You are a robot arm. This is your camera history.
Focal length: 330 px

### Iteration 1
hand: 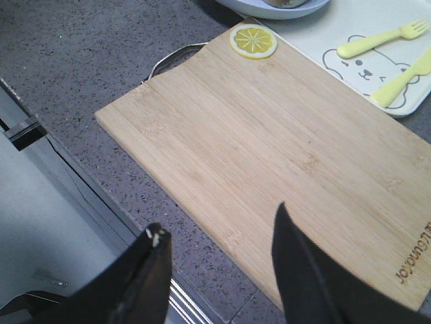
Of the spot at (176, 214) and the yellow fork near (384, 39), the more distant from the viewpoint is the yellow fork near (384, 39).
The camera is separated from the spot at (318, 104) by 372 mm.
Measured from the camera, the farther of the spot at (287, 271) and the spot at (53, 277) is the spot at (53, 277).

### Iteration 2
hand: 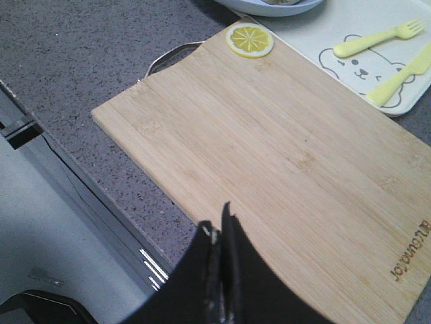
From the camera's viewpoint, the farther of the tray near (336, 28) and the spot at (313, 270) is the tray near (336, 28).

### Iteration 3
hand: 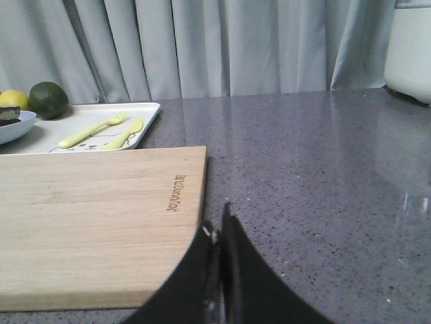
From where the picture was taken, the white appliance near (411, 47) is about 567 mm away.
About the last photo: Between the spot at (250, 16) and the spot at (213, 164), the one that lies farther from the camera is the spot at (250, 16).
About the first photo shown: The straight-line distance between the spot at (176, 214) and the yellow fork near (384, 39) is 363 mm.
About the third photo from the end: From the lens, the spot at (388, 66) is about 435 mm away.
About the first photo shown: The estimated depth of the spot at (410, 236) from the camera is 302 mm.
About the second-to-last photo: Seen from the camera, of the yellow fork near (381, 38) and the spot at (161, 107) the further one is the yellow fork near (381, 38).
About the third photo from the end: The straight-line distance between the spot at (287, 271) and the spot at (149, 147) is 248 mm.
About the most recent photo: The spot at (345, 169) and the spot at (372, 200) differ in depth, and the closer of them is the spot at (372, 200).
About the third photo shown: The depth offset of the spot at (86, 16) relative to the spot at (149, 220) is 426 mm.
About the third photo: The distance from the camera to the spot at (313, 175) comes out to 371 mm.
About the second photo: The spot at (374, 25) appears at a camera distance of 479 mm.
